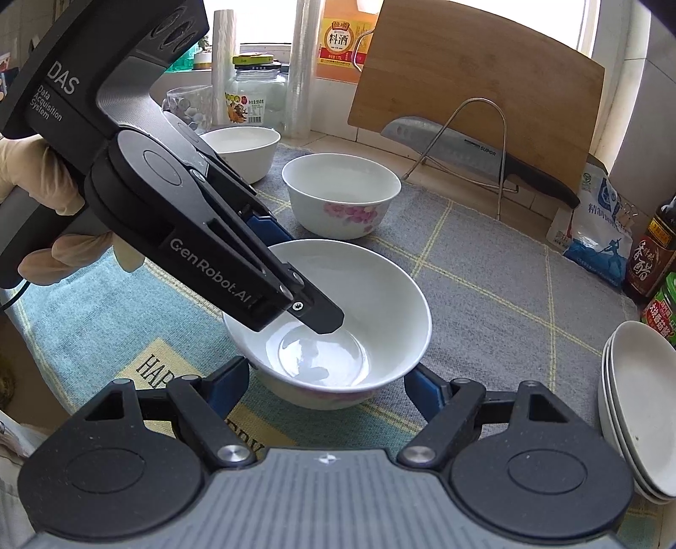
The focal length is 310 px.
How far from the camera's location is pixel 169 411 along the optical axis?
82 millimetres

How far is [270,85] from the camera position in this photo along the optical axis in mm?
447

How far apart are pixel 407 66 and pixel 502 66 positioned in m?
0.139

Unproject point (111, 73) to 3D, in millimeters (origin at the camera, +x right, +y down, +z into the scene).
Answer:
(-76, -75, 70)

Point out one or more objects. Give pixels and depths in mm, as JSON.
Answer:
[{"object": "blue mat", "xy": [85, 321], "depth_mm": 192}, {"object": "white bowl", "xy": [359, 304], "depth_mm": 183}]

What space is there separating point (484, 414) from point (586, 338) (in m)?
0.265

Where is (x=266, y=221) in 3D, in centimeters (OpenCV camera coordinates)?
(-4.1, -4.5, 20.3)

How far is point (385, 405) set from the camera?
18.3 cm

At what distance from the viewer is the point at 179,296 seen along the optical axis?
8.87 inches

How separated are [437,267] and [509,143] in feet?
0.788

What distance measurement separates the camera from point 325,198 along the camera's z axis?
0.327 m

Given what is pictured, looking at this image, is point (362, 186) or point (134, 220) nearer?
point (134, 220)

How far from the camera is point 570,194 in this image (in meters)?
0.320

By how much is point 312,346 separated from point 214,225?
98mm

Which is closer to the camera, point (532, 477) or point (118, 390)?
point (532, 477)

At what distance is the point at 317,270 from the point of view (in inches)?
7.29

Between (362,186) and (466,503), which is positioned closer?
(466,503)

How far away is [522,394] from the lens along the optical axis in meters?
0.078
